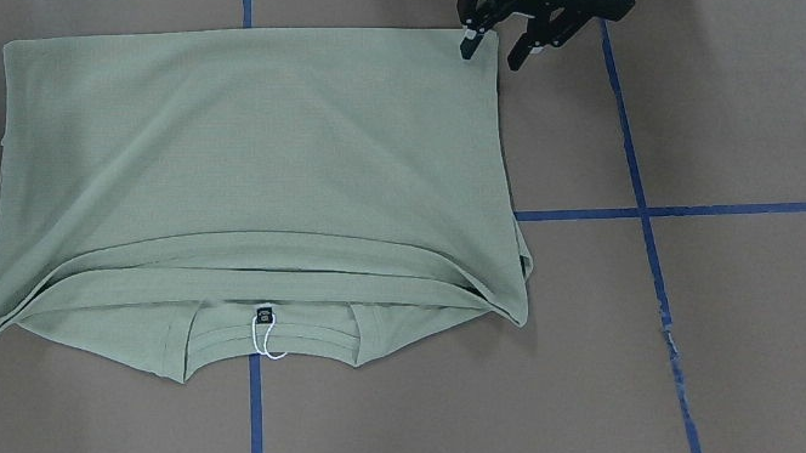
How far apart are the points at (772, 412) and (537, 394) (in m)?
0.220
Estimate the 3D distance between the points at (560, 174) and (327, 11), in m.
0.307
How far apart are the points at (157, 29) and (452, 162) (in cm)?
34.8
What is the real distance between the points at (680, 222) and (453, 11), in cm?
32.7
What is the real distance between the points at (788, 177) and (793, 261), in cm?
9.2
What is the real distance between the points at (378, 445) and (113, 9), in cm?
52.9
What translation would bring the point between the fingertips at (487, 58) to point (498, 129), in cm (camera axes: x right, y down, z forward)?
0.5, 7.5, -2.8
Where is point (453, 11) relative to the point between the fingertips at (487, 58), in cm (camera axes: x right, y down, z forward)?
-2.7, -5.7, 5.3
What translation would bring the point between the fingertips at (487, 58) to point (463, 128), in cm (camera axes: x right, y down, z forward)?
-3.2, 7.4, -3.3
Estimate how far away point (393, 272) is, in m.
0.792
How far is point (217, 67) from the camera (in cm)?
88.9
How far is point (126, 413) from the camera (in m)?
0.758
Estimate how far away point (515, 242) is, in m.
0.817
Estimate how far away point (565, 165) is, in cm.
87.9
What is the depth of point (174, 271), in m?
0.797
